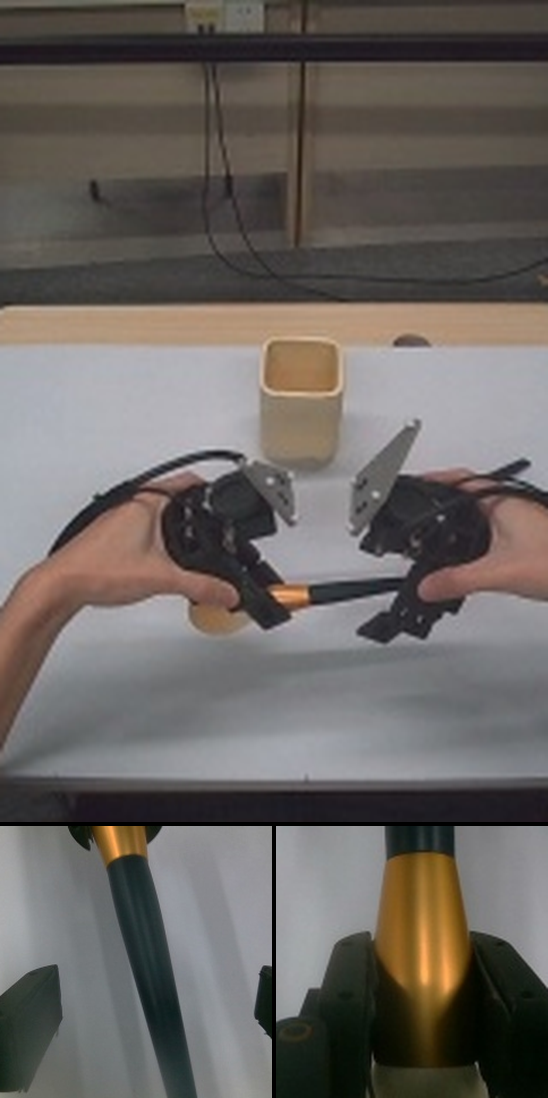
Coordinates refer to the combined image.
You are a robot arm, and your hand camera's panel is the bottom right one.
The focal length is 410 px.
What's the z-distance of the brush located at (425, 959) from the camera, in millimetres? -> ~78 millimetres.
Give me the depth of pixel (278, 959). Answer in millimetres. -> ~165 millimetres.
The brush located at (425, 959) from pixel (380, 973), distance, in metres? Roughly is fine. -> ~0.01 metres.
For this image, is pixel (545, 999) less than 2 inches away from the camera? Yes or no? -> No.
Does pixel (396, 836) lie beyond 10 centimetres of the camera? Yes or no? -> No.
